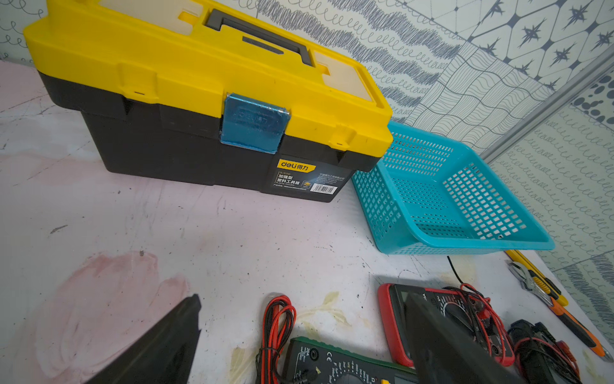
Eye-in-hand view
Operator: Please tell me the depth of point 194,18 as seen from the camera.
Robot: I'd estimate 22.7 cm.
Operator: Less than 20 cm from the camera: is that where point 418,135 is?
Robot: No.
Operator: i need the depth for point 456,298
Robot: I'd say 31.8 cm.
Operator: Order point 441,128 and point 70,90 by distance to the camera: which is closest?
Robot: Point 70,90 is closer to the camera.
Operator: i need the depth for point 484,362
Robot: It's about 6.0 cm away.
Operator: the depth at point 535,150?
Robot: Roughly 63.3 cm from the viewpoint.
